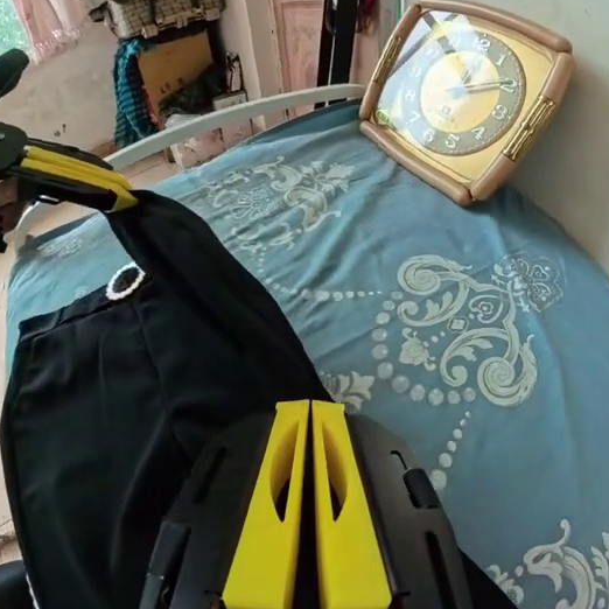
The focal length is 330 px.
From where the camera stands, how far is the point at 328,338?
445mm

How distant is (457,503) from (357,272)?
1.178 ft

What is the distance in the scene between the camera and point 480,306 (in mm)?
464

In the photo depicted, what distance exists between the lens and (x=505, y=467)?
0.313 m

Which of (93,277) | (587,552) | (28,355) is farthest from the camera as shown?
(93,277)

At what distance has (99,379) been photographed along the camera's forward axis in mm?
409

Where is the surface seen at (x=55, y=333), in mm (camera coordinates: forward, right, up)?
(460, -412, -17)

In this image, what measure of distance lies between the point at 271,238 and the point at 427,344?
31.9 centimetres

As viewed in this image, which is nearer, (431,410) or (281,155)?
(431,410)

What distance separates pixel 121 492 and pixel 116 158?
2.337ft

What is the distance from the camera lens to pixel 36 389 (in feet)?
1.354

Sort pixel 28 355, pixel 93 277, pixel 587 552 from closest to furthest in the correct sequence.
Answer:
pixel 587 552
pixel 28 355
pixel 93 277

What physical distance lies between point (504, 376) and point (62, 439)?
62.4 centimetres

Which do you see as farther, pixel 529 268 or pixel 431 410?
pixel 529 268

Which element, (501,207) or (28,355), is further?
(501,207)

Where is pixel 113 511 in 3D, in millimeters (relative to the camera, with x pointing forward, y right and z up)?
(297, -237, -229)

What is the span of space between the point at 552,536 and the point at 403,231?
51.7 cm

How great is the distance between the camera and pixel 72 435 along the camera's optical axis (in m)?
0.363

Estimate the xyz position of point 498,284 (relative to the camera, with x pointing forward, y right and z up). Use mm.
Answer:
(490, 312, 51)

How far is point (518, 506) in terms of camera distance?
28.0 centimetres

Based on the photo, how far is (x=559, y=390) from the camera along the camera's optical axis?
1.200ft

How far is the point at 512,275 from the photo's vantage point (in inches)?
19.44

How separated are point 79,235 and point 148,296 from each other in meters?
0.374
